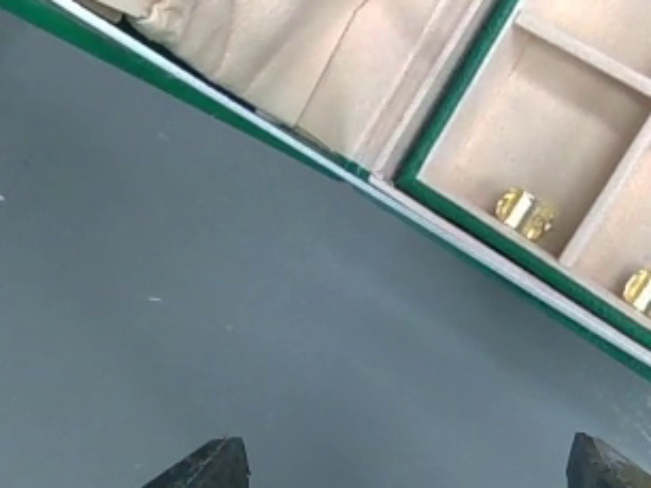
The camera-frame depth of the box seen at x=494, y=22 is 20.2 cm.
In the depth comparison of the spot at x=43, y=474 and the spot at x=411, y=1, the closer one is the spot at x=411, y=1.
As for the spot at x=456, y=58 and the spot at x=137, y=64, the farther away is the spot at x=456, y=58.
